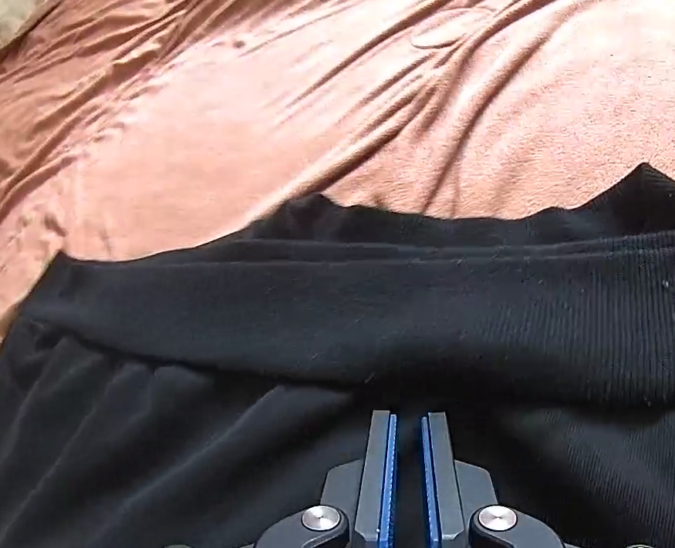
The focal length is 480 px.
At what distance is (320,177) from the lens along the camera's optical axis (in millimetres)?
222

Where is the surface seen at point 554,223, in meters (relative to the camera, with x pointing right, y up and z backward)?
(0.069, 0.017, -0.145)

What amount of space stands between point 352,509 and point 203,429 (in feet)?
0.278

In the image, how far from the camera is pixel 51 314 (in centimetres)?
22.8

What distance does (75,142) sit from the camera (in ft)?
1.454

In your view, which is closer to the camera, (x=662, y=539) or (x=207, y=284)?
(x=662, y=539)

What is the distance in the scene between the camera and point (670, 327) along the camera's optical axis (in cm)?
9.8

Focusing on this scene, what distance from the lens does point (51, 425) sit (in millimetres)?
187

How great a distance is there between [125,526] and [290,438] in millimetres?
71

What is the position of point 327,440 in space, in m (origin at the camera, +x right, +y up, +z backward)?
(-0.004, -0.047, -0.132)

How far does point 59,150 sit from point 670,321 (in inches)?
21.57

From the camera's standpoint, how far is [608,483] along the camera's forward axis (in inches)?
3.51

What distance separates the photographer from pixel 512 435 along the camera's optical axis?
0.109 metres

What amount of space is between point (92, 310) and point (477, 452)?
182mm

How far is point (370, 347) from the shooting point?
0.432ft

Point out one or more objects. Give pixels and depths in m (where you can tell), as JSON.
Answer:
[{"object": "black garment", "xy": [568, 481], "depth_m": 0.096}, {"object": "bed", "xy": [413, 57]}]

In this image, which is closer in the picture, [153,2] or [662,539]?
[662,539]

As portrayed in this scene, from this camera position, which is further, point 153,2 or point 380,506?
point 153,2
